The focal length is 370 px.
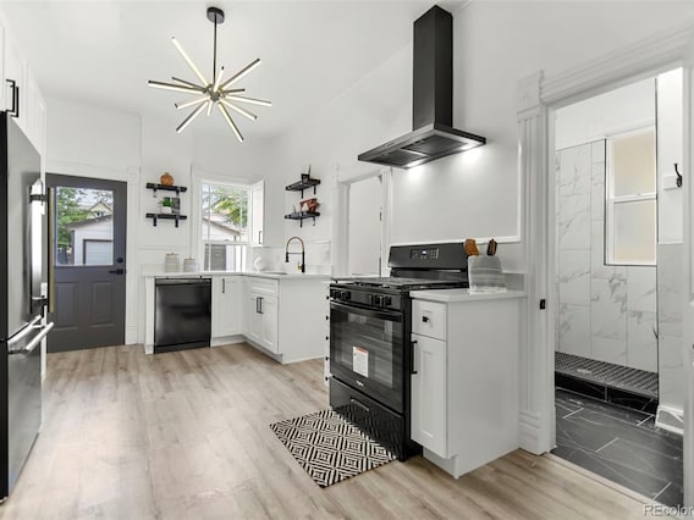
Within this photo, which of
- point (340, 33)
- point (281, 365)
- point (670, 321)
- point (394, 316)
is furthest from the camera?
point (281, 365)

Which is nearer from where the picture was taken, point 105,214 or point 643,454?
point 643,454

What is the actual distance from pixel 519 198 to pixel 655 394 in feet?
5.73

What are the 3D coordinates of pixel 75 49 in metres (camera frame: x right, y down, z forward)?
(-2.39, -1.85, 3.14)

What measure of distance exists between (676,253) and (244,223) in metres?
4.79

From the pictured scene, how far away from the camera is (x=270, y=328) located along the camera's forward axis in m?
3.87

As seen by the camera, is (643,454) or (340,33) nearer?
(643,454)

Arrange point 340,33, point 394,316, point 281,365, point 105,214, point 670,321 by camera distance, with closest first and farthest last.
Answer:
point 394,316 < point 670,321 < point 340,33 < point 281,365 < point 105,214

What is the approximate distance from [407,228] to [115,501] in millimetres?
2477

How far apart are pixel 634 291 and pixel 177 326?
15.2 ft

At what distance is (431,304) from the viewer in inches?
74.2

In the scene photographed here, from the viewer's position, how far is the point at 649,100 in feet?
11.0

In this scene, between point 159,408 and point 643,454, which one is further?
point 159,408

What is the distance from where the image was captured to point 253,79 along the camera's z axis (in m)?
3.72

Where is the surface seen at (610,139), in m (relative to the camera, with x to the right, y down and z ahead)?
(2.47, -1.13, 3.60)

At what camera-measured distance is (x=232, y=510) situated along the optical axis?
5.10ft

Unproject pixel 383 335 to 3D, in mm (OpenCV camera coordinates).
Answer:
(201, 428, 2117)

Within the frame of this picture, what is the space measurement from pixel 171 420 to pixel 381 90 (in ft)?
10.4

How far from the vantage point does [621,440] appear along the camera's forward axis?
7.41ft

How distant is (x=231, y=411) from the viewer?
8.41ft

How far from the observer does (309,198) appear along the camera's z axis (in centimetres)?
463

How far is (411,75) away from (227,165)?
123 inches

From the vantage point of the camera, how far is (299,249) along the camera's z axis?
190 inches
